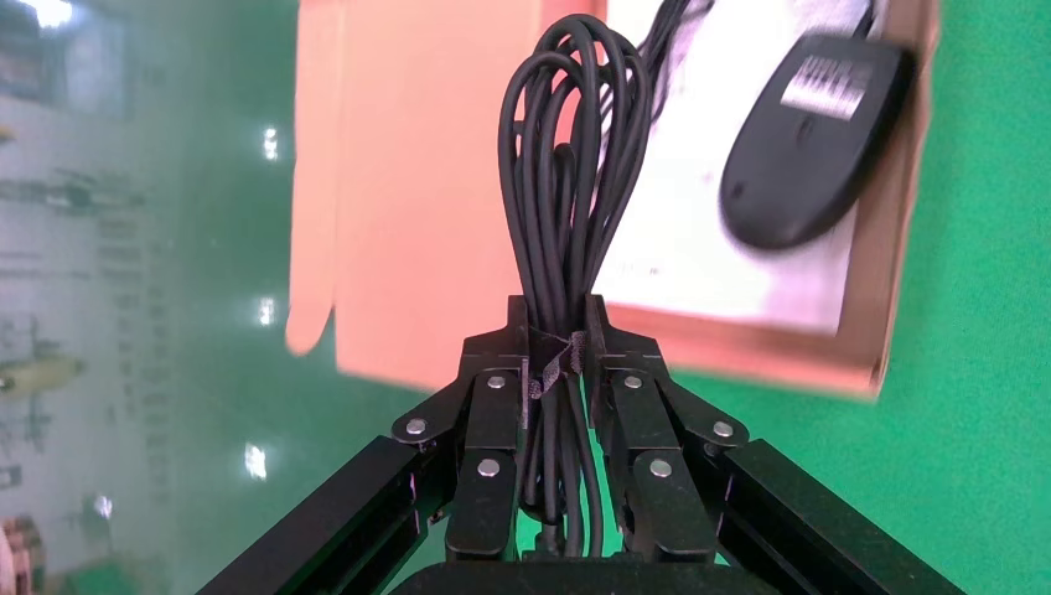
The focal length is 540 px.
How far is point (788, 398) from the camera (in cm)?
27.5
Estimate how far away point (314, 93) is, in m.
0.428
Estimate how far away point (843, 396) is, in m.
0.260
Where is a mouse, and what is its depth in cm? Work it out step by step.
Position in the image: (826, 110)
Opposite edges: (753, 108), (869, 169)
Apparent size = √((869 - 753)² + (169 - 108)²) = 131 px
Real size ≈ 6.0 cm
Depth = focal length × real size / apparent size = 540 × 6.0 / 131 = 24.7 cm
